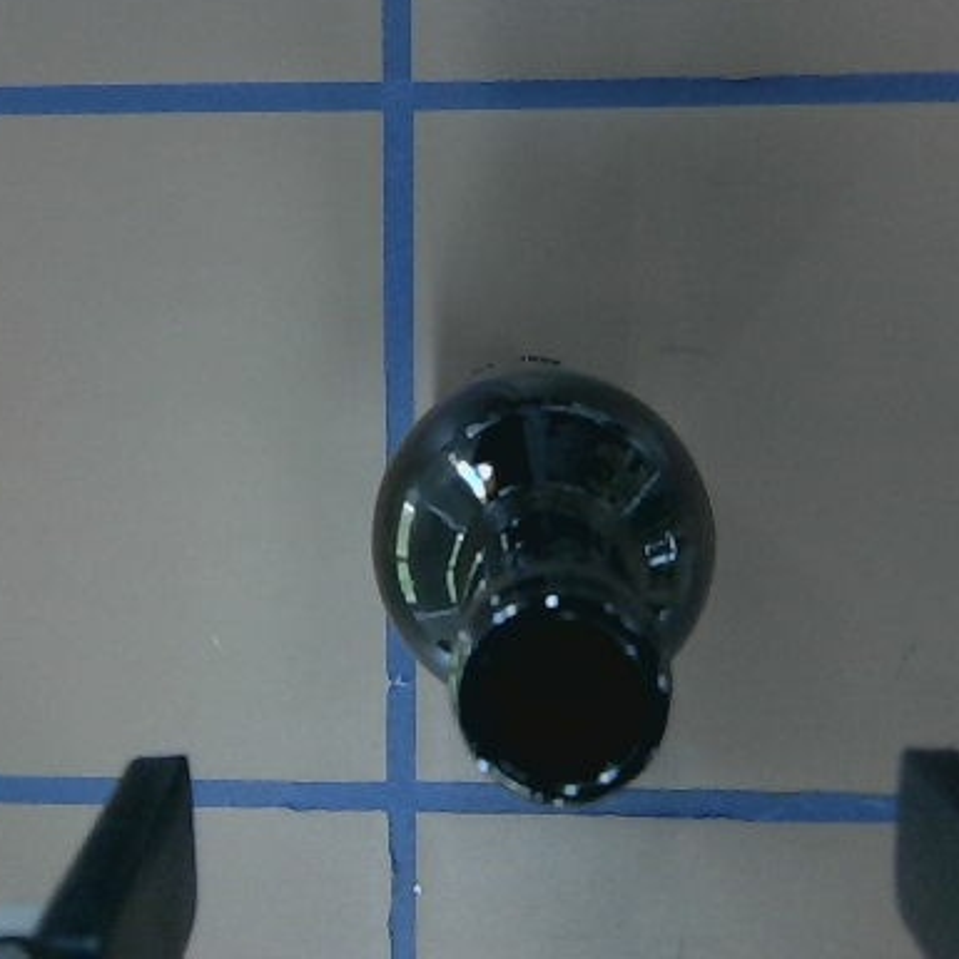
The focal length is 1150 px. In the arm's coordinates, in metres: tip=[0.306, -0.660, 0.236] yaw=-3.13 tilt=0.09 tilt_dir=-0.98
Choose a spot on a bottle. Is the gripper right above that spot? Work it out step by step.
Bottle: pixel (571, 591)
Where the gripper would land: (536, 778)
Gap right in the image ≈ 0.004 m
Gap up in the image ≈ 0.029 m
Image right, in the arm's axes = (cos(yaw), sin(yaw)) = (cos(-3.13), sin(-3.13)) = (-1.000, -0.012)
Image up, in the arm's axes = (-sin(yaw), cos(yaw)) = (0.012, -1.000)
Move = gap right × image right + gap up × image up = 0.004 × (-1.000, -0.012) + 0.029 × (0.012, -1.000) = (-0.004, -0.029) m
Target = tip + move = (0.306, -0.660) + (-0.004, -0.029) = (0.302, -0.689) m
Distance to move = √((-0.004)² + (-0.029)²) = 0.029 m
Lined up (within 0.02 m)? 0.029 ≥ 0.02, so no
